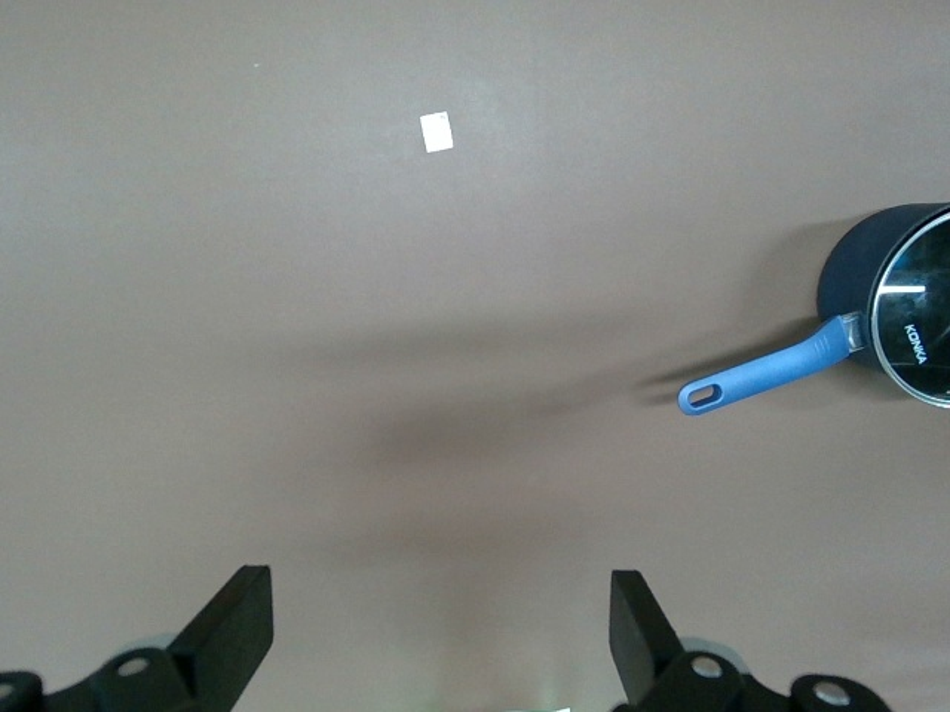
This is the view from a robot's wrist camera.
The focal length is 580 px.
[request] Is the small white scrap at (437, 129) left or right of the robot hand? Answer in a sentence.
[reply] Compared with the jaws, the small white scrap at (437, 129) is off to the left.
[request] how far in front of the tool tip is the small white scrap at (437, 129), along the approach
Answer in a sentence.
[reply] The along-axis distance from the fingertips to the small white scrap at (437, 129) works out to 36cm.
